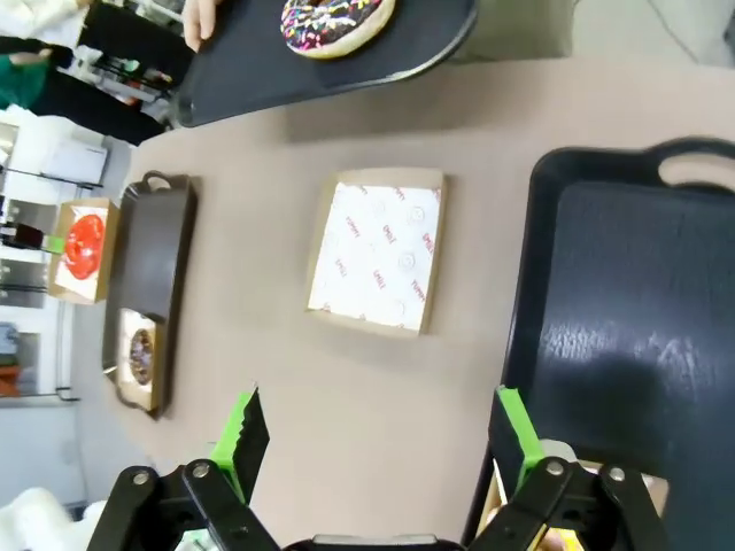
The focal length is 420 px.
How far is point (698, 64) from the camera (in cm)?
23.5
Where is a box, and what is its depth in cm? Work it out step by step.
Position in the image: (379, 254)
Edge pixels: (364, 329), (386, 168)
Apparent size = √((386 - 364)² + (329 - 168)²) = 162 px
True size ≈ 16.0 cm
Depth = focal length × true size / apparent size = 420 × 16.0 / 162 = 41.5 cm
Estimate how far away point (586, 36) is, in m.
0.29
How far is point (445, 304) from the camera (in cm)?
35.6
